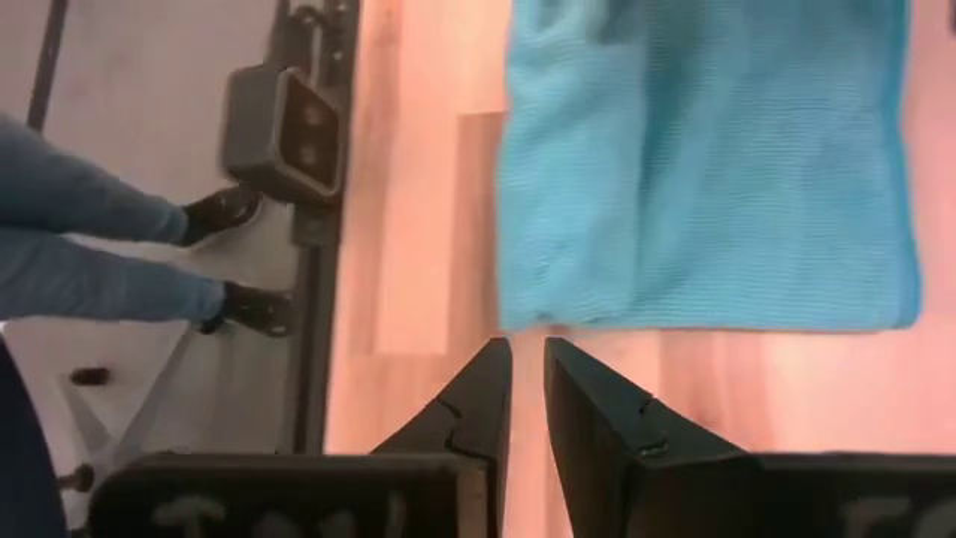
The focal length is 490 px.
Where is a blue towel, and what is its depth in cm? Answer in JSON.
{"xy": [705, 199], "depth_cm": 18.9}
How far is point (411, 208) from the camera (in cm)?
22.2
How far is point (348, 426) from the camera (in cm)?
20.5
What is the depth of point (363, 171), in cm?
23.2
